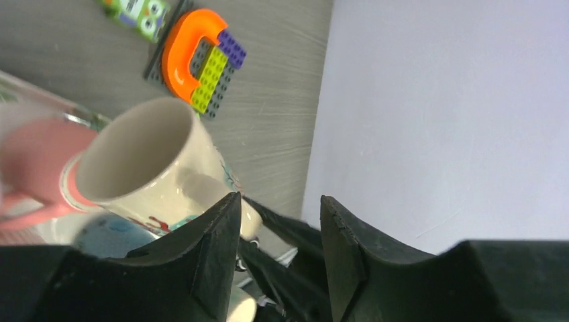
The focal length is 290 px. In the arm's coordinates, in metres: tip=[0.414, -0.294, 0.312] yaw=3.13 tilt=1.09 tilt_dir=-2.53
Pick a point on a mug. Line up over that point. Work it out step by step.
Mug: pixel (42, 147)
Where the gripper would land: (197, 174)
Error right in the image ~ -0.028 m
Error up in the image ~ 0.000 m
Image right, in the arm's axes = (cos(yaw), sin(yaw)) = (cos(3.13), sin(3.13)) = (-1.000, 0.012)
Image up, in the arm's axes = (-sin(yaw), cos(yaw)) = (-0.012, -1.000)
Move = error right * image right + error up * image up = -0.028 * (-1.000, 0.012) + 0.000 * (-0.012, -1.000) = (0.028, 0.000) m
Goal = tip + move = (0.414, -0.294) + (0.028, 0.000) = (0.442, -0.294) m
Length of the move = sqrt(0.028**2 + 0.000**2) = 0.028 m
Lined up before moving (within 0.02 m)? 0.028 >= 0.02, so no
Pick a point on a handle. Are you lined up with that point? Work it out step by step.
Handle: pixel (50, 211)
Where the gripper would land: (197, 174)
Error right in the image ~ -0.040 m
Error up in the image ~ -0.047 m
Image right, in the arm's axes = (cos(yaw), sin(yaw)) = (cos(3.13), sin(3.13)) = (-1.000, 0.012)
Image up, in the arm's axes = (-sin(yaw), cos(yaw)) = (-0.012, -1.000)
Move = error right * image right + error up * image up = -0.040 * (-1.000, 0.012) + (-0.047) * (-0.012, -1.000) = (0.041, 0.047) m
Goal = tip + move = (0.414, -0.294) + (0.041, 0.047) = (0.455, -0.247) m
Length of the move = sqrt(0.041**2 + 0.047**2) = 0.062 m
Lined up (within 0.02 m)? 0.062 >= 0.02, so no
